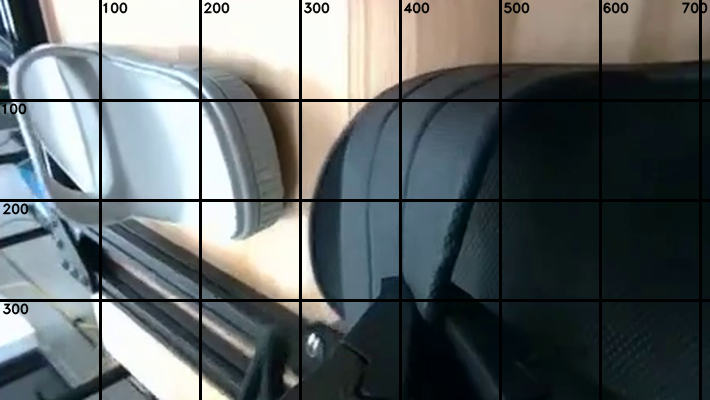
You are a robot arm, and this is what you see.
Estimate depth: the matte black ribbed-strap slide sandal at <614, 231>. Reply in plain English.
Around 11.8 centimeters.
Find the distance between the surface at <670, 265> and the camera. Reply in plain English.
It's 11.2 centimeters away.
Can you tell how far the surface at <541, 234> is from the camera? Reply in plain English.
That's 12.8 centimeters.
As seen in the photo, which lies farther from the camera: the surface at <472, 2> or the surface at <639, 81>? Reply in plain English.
The surface at <472, 2> is the farther one.
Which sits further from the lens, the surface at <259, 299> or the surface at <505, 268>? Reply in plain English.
The surface at <259, 299>, I'd say.
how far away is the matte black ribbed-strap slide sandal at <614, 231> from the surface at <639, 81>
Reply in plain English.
They're about 3.6 centimeters apart.
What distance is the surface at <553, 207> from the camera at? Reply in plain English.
The surface at <553, 207> sits about 12.5 centimeters away.
